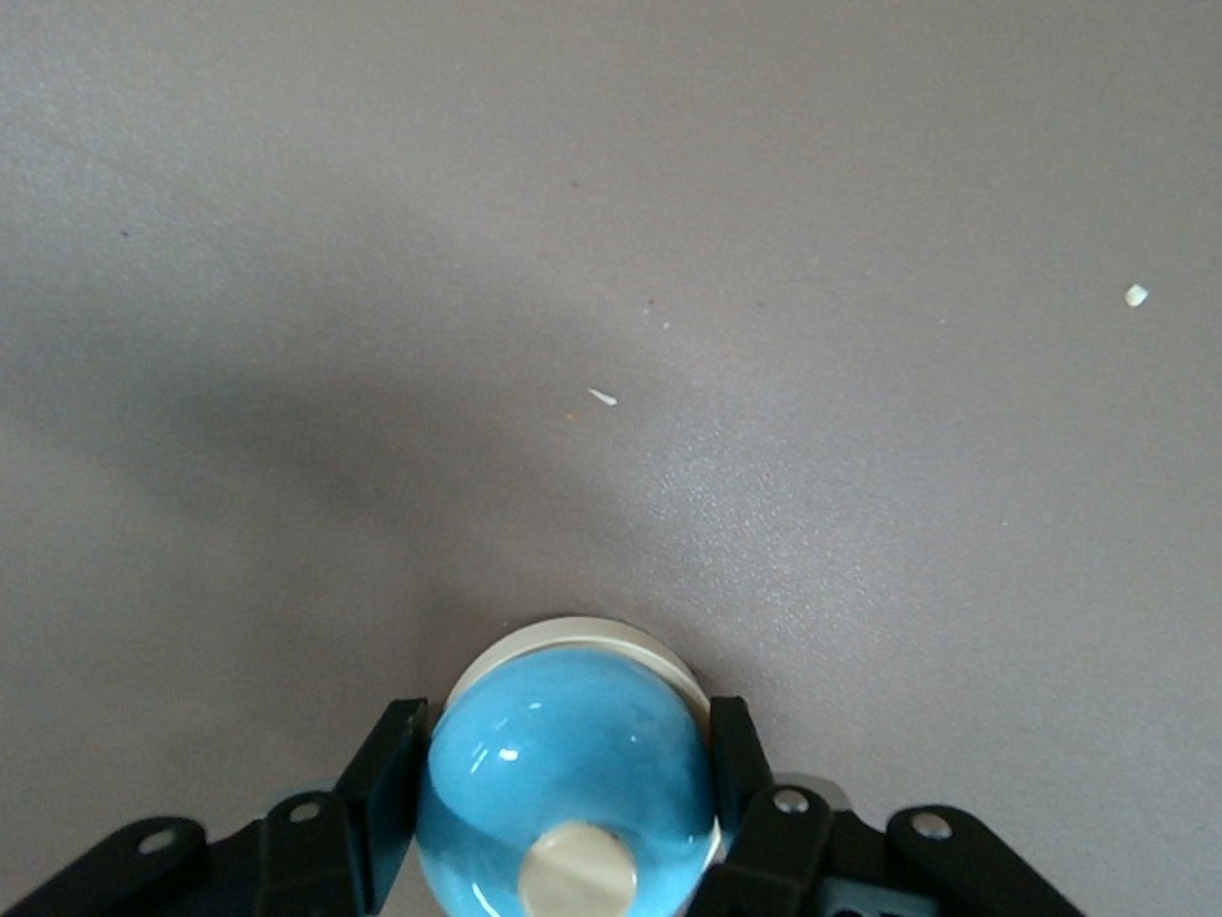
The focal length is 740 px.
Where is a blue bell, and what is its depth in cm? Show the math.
Position in the image: (558, 784)
Edge pixels: (424, 767), (711, 767)
Apparent size = 711 - 424 = 287 px
Actual size ≈ 5.3 cm
Distance = focal length · actual size / apparent size = 740 · 5.3 / 287 = 13.7 cm
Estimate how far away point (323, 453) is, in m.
0.15
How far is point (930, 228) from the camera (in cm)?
16.6
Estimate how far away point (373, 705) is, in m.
0.16
